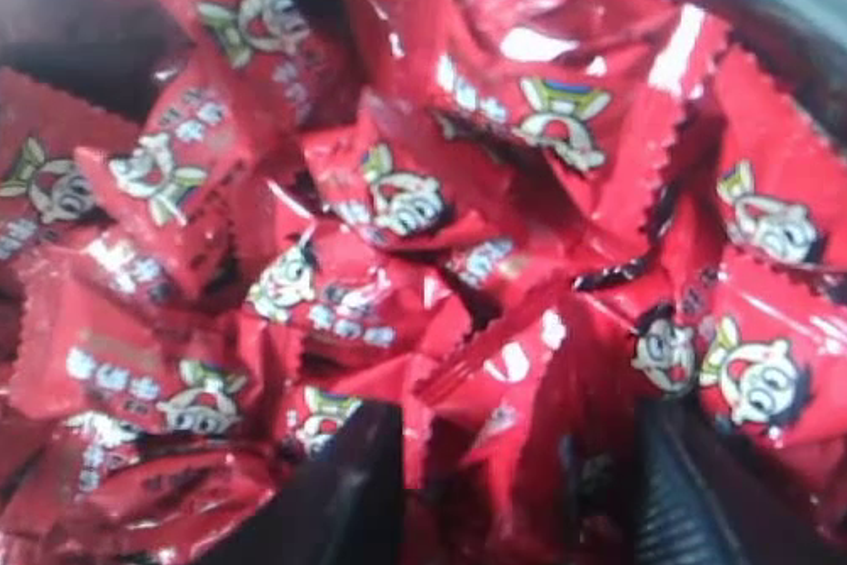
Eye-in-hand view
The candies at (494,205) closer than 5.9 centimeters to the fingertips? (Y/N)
Y
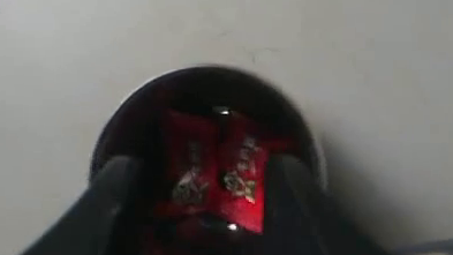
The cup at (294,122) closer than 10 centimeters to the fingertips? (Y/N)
Y
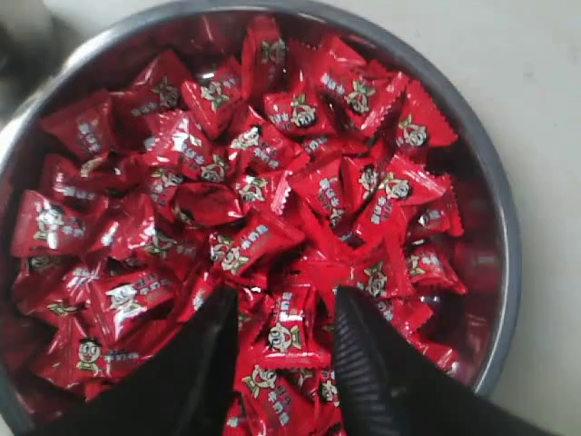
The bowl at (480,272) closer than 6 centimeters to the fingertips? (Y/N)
N
